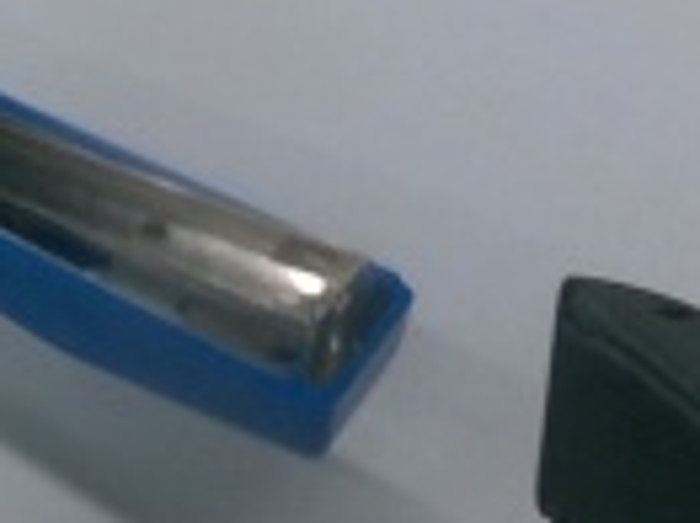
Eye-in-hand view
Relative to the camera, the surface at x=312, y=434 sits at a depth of 138 millimetres.
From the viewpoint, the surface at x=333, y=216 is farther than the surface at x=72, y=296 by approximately 60 millimetres.
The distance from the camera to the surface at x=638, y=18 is 260 millimetres.
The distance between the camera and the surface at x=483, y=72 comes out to 240 millimetres.
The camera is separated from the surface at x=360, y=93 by 230 millimetres.
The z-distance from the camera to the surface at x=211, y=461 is 167 millimetres.
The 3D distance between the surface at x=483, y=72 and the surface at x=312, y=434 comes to 120 millimetres.
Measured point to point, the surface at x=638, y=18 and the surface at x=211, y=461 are 146 millimetres apart.
